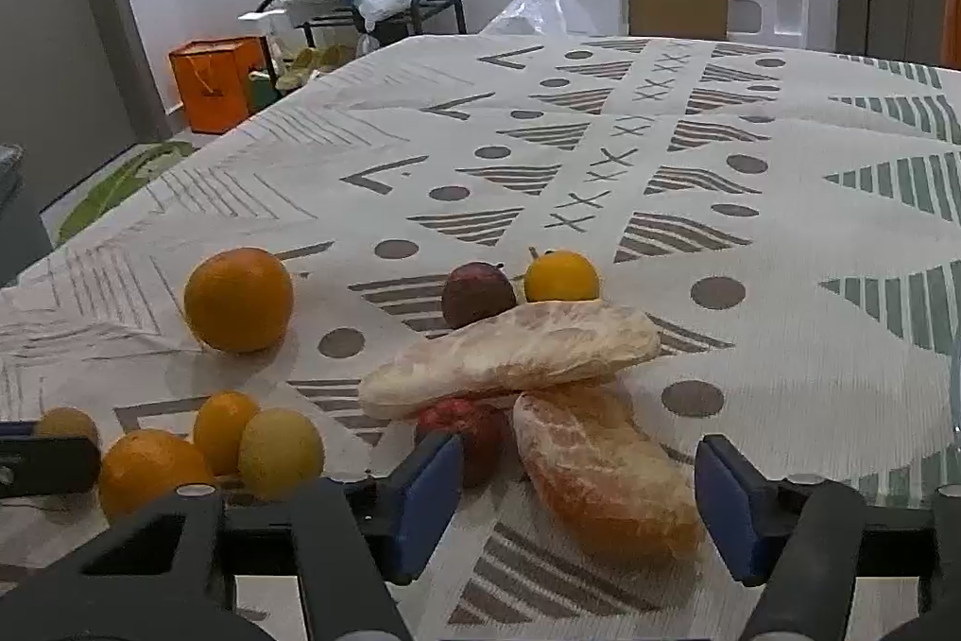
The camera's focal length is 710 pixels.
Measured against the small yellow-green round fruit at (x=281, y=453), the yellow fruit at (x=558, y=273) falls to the right in the image.
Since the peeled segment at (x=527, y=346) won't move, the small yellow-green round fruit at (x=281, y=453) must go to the right in the image to meet it.
